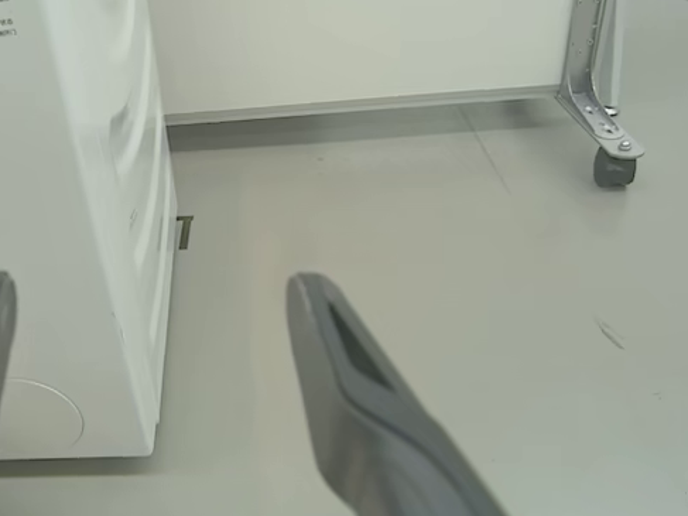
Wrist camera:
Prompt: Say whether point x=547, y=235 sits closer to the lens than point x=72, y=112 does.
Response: No

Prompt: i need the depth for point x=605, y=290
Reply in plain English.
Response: Point x=605, y=290 has a depth from the camera of 90 centimetres.

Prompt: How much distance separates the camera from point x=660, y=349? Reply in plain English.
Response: Point x=660, y=349 appears at a camera distance of 82 centimetres.

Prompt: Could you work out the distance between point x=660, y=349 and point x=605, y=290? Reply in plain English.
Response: Point x=605, y=290 lies at a distance from point x=660, y=349 of about 10 centimetres.

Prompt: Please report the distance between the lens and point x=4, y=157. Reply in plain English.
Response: From the lens, point x=4, y=157 is about 42 centimetres away.

